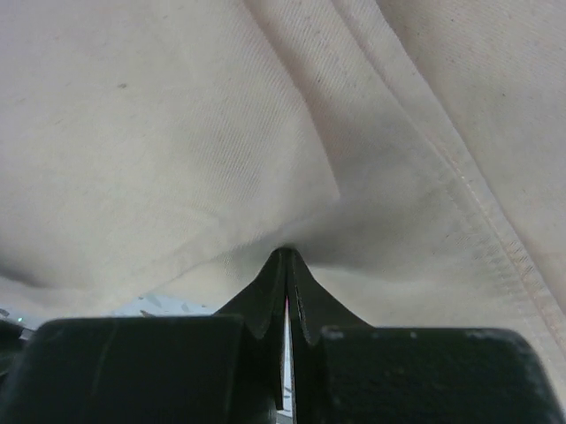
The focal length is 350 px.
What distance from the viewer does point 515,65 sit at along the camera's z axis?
8.6 centimetres

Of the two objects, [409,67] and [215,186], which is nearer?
[409,67]

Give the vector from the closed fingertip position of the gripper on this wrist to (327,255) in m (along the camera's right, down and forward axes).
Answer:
(0.018, -0.001, 0.002)

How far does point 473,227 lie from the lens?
125 mm

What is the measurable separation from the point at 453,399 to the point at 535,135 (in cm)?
9.6

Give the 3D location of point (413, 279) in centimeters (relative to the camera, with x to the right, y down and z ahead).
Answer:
(5.4, 2.7, 15.3)

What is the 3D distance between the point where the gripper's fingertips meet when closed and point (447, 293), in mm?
72

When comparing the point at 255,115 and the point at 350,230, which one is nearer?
the point at 255,115

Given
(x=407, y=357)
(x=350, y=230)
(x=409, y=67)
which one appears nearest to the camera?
(x=407, y=357)

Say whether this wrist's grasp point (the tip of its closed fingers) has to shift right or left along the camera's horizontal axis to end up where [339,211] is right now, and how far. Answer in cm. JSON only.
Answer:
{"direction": "right", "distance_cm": 2.0}

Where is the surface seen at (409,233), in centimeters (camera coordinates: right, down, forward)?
(4.6, 0.6, 13.4)

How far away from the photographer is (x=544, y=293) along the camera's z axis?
0.446 ft

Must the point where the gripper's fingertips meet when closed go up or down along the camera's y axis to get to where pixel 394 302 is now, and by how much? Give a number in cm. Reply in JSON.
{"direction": "down", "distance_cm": 2.2}

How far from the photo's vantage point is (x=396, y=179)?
119mm

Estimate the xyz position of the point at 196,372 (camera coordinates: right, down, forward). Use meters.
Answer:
(-0.008, 0.014, 0.031)

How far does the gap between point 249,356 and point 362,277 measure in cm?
12.2

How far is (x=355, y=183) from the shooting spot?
4.88 inches

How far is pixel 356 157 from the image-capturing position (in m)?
0.116

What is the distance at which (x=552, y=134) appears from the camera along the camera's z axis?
96 mm

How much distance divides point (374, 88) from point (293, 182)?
0.143 ft

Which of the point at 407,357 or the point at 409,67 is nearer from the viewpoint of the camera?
the point at 407,357

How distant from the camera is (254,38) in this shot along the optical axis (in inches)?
3.72

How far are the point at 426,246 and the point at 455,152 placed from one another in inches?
1.70

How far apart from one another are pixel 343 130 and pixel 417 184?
33mm

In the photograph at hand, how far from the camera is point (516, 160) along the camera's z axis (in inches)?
4.13

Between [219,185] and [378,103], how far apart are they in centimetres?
6.7

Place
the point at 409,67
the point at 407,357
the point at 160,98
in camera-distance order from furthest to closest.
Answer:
the point at 160,98
the point at 409,67
the point at 407,357
